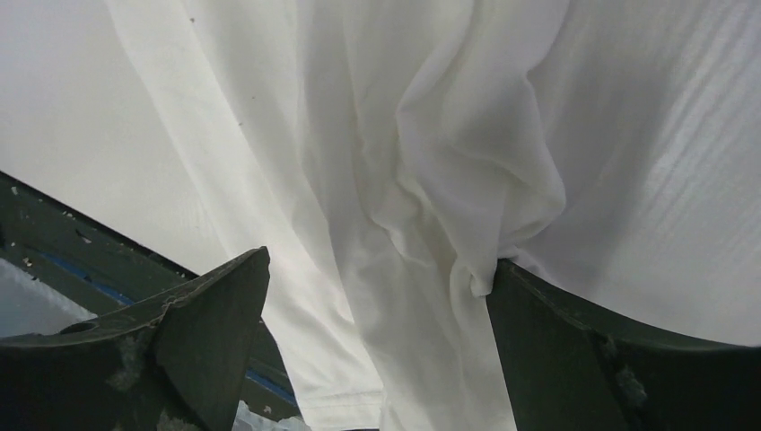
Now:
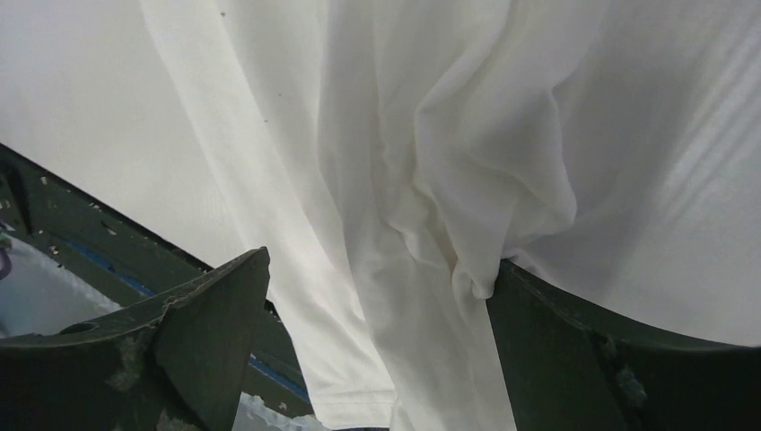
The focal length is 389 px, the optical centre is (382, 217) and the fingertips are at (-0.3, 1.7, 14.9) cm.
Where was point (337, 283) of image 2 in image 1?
[323, 285]
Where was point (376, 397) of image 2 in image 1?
[363, 398]
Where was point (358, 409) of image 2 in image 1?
[346, 412]
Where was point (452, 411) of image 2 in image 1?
[438, 406]
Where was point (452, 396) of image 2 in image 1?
[439, 390]
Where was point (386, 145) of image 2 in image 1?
[364, 142]
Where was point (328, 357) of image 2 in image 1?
[313, 360]
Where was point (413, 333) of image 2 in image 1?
[400, 330]
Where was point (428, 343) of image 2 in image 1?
[416, 340]
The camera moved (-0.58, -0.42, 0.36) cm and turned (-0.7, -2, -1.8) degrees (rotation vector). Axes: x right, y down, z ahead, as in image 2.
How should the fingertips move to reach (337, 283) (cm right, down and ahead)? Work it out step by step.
Match in image 1: (323, 285)
Lens distortion: small
Corrected for the turn = (323, 285) rotated by (0.7, 2, 1.8) degrees = (335, 278)
Parallax in y = 278 - 283 = -5 px, too small to triangulate
Estimated depth ~ 19.3 cm
Right of the camera = (x - centre x) * depth / focal length = (337 - 382) * 19.3 / 389 = -2.2 cm
Down from the camera = (y - centre y) * depth / focal length = (283 - 217) * 19.3 / 389 = 3.3 cm
From the fingertips = (right, down, depth) - fingertips = (-2.2, 3.3, 19.3) - (-0.3, 1.7, 14.9) = (-1.9, 1.6, 4.4) cm
Between the fingers? no
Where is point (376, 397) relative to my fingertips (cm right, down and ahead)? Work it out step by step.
Match in image 1: (363, 398)
Lens distortion: small
Corrected for the turn = (363, 398) rotated by (0.7, 2, 1.8) degrees = (371, 392)
Parallax in x = 371 - 376 = -5 px, too small to triangulate
Estimated depth ~ 21.5 cm
Right of the camera = (x - centre x) * depth / focal length = (376 - 382) * 21.5 / 389 = -0.3 cm
Down from the camera = (y - centre y) * depth / focal length = (397 - 217) * 21.5 / 389 = 9.9 cm
From the fingertips = (right, down, depth) - fingertips = (-0.3, 9.9, 21.5) - (-0.3, 1.7, 14.9) = (0.0, 8.2, 6.6) cm
Between the fingers? no
